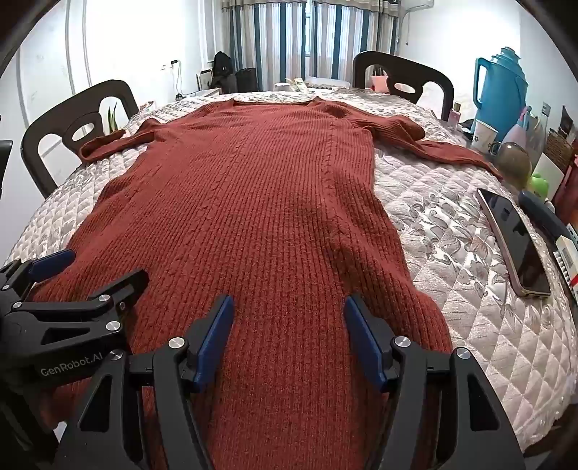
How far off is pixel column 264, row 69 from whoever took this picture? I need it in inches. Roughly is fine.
Around 127 in.
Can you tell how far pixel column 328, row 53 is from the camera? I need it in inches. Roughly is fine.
Around 115 in.
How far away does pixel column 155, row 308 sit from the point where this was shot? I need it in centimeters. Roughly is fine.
Around 11 cm.
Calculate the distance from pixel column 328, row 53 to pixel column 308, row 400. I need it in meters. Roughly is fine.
Around 4.59 m.
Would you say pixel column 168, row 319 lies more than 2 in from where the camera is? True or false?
True.
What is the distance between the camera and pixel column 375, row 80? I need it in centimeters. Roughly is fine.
Around 244 cm.
